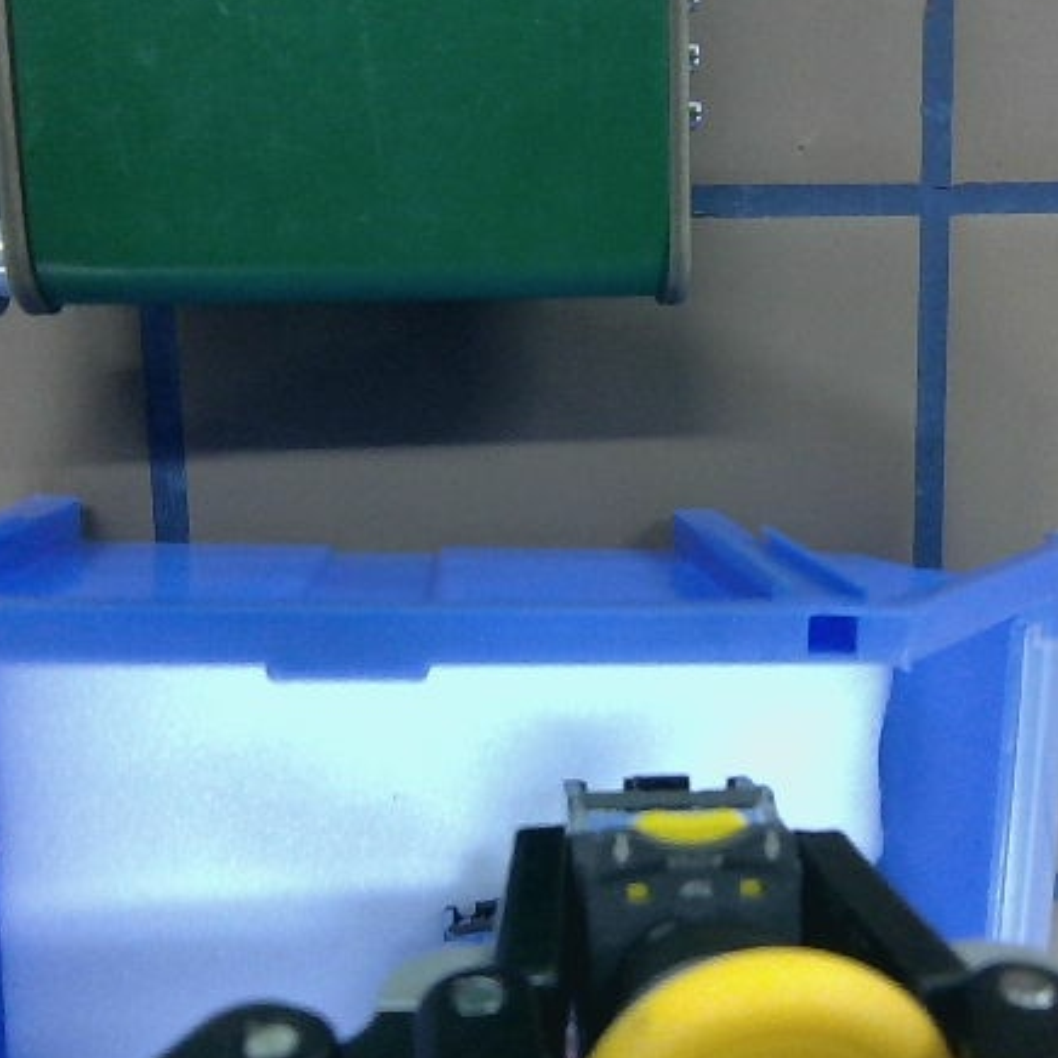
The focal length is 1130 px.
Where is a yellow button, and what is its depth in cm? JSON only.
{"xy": [675, 826], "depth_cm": 15.2}
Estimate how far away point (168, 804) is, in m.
0.32
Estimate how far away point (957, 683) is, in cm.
32.3
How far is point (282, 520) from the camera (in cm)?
34.2
